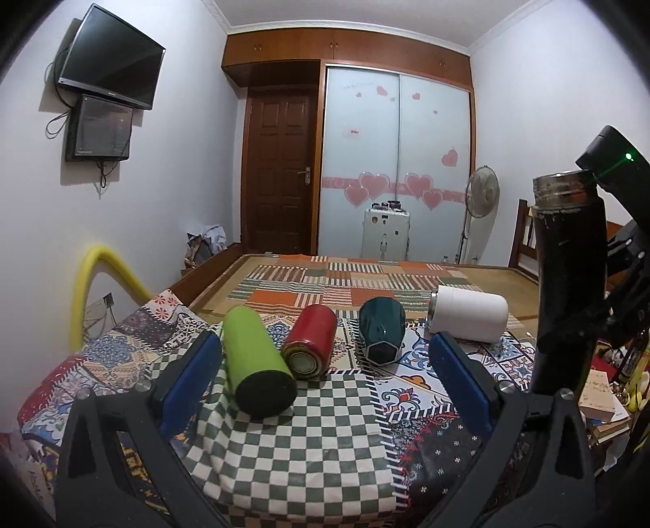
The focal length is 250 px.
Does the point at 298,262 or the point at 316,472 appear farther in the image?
the point at 298,262

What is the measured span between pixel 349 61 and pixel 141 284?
2454mm

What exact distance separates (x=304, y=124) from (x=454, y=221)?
1930mm

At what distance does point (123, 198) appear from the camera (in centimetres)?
99.4

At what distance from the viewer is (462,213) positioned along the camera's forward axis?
7.157 feet

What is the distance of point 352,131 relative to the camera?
2.026m

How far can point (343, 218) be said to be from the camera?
2252 mm

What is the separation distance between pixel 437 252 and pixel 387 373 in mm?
2255

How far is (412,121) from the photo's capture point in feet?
6.425

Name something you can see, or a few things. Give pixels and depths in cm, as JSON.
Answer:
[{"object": "red cup", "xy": [310, 343], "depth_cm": 27.2}, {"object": "teal cup", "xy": [382, 332], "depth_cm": 30.4}, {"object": "door", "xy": [280, 171], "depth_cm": 269.9}, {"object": "fan", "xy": [481, 190], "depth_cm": 160.5}, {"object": "white cup", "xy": [471, 317], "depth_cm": 33.4}, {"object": "table", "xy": [293, 459], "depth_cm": 17.0}]

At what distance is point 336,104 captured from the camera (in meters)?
1.951

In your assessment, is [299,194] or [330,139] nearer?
[330,139]

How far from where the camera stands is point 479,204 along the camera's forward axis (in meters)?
1.645

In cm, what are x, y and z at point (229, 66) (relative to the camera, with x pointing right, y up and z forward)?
(-95.2, 194.0, 178.3)

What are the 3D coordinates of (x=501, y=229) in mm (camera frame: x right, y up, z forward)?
(1456, 265, 1681)

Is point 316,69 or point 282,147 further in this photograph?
point 282,147

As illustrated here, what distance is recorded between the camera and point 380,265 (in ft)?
4.587

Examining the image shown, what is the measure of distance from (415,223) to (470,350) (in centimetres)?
205.6
